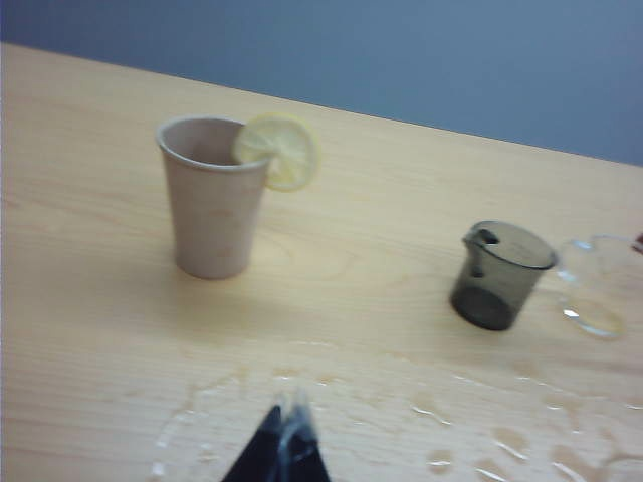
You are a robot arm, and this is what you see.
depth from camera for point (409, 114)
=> Close to 0.707 metres.
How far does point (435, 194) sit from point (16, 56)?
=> About 0.597 metres, straight-line.
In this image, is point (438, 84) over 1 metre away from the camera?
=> No.
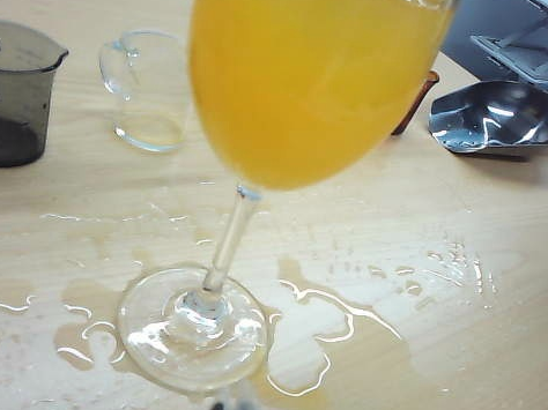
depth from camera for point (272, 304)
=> Close to 0.284 metres.
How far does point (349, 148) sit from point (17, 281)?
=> About 0.171 metres, straight-line.
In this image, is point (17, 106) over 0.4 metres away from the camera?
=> No.
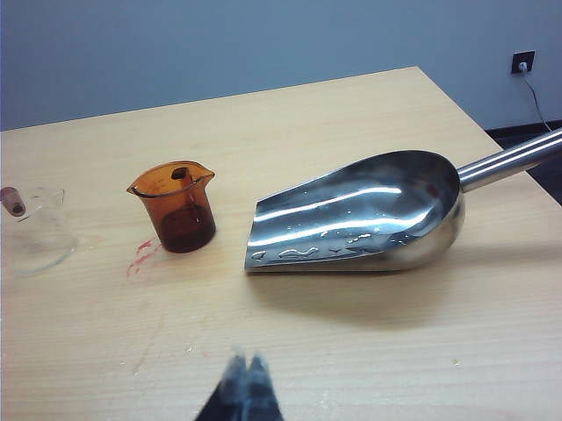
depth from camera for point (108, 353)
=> Close to 0.268 metres.
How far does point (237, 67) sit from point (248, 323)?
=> About 1.562 metres, straight-line.
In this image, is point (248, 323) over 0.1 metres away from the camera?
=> Yes.
